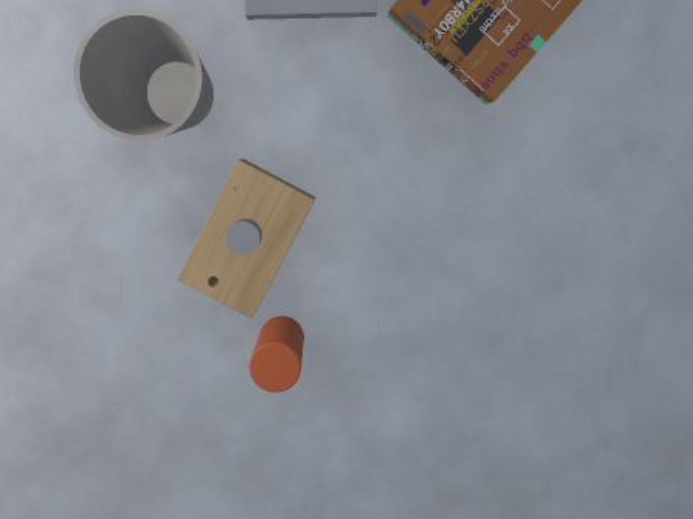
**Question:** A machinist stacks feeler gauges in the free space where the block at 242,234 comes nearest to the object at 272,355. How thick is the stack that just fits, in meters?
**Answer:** 0.01

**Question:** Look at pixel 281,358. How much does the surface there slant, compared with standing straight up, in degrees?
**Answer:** 90

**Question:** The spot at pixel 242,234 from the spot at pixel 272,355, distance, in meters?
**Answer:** 0.08

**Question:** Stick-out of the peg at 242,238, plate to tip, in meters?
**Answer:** 0.02

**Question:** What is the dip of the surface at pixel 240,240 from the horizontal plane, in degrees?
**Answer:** 0

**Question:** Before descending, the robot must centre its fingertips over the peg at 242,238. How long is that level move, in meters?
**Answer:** 0.04

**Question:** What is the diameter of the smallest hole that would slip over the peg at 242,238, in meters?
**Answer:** 0.02

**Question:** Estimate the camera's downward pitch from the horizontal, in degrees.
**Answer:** 82

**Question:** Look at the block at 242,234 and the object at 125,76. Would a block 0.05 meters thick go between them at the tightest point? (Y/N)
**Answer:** N

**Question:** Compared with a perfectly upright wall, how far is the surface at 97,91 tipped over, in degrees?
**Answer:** 5

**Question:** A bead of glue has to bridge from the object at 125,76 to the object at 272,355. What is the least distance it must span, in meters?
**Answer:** 0.13

